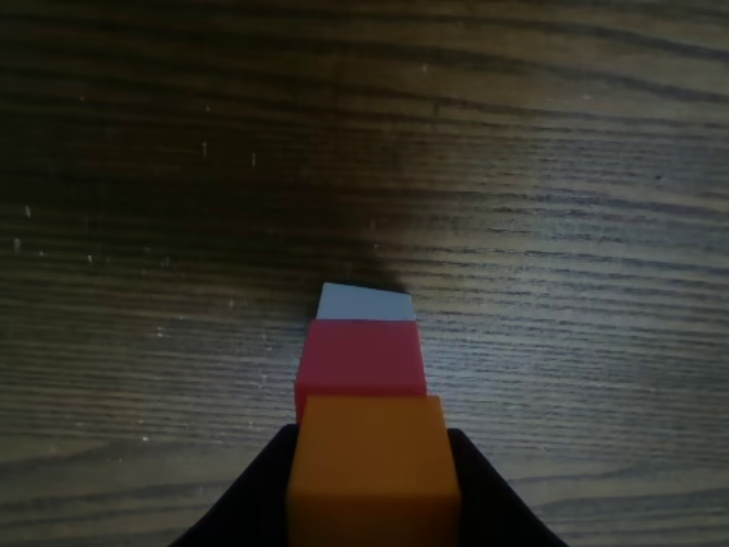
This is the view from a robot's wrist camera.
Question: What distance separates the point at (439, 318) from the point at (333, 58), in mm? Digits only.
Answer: 77

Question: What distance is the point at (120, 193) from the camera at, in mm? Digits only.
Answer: 134

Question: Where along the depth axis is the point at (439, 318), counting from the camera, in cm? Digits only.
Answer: 15

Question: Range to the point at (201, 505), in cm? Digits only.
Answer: 7

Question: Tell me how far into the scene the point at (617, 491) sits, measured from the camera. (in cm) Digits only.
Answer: 17

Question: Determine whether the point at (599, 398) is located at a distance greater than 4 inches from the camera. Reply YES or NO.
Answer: YES

